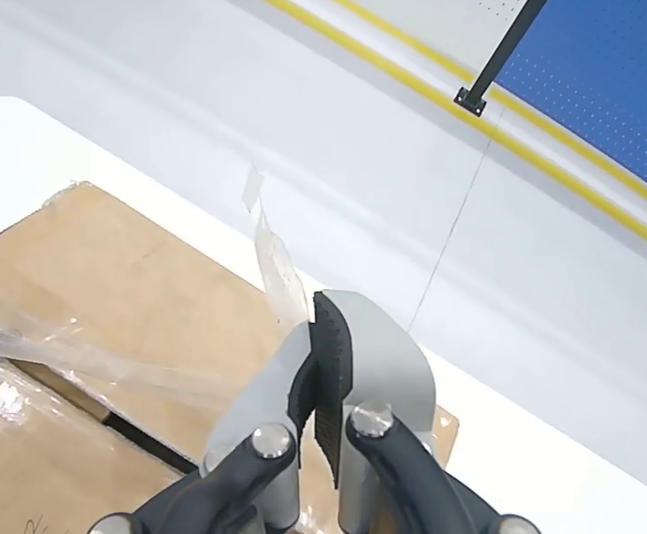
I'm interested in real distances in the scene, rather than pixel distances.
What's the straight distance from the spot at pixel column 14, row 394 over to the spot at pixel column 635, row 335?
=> 1.8 metres
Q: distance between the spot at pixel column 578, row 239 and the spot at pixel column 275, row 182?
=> 1.2 metres
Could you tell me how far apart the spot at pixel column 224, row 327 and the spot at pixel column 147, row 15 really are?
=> 1.8 metres
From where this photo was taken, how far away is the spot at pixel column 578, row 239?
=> 1.7 metres
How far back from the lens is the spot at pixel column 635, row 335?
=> 1.5 metres
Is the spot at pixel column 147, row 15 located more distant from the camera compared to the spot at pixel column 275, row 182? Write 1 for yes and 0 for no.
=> 1
